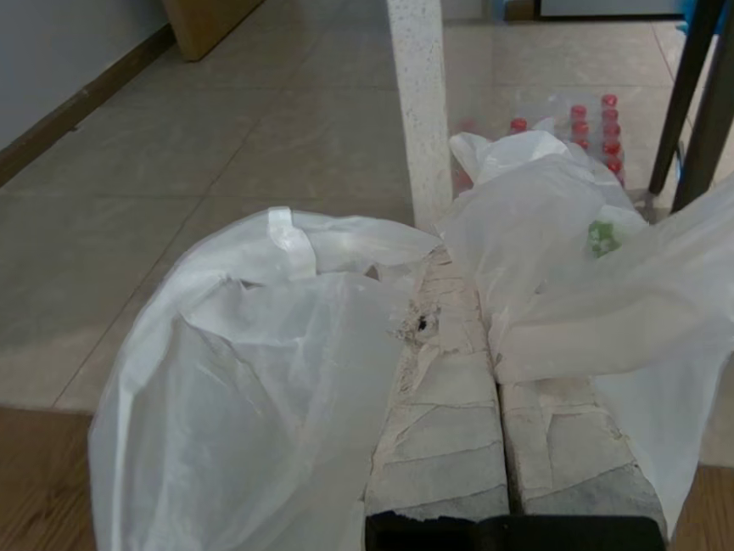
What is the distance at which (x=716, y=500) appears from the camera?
684 mm

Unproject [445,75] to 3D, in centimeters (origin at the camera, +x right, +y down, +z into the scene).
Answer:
(6.7, -17.0, 46.6)

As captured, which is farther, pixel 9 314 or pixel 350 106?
pixel 350 106

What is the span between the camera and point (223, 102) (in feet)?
5.919

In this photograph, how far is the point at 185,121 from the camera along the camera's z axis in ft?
5.681

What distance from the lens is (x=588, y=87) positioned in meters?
1.577

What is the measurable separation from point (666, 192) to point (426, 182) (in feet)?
2.936

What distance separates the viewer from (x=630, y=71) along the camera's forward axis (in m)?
1.621

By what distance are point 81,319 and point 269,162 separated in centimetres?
59.9

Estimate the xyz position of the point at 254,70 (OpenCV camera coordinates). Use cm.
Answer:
(-38.5, -70.4, 196.5)

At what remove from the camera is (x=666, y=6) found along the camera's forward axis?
1.842 m

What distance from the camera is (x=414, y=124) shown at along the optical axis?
0.493 meters

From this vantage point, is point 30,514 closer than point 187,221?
Yes

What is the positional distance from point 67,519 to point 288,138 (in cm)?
106.0

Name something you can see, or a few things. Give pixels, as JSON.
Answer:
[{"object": "trash bag", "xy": [244, 379]}]

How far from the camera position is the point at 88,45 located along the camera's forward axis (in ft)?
6.107

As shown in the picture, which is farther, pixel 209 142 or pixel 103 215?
pixel 209 142

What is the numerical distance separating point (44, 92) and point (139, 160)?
1.291ft
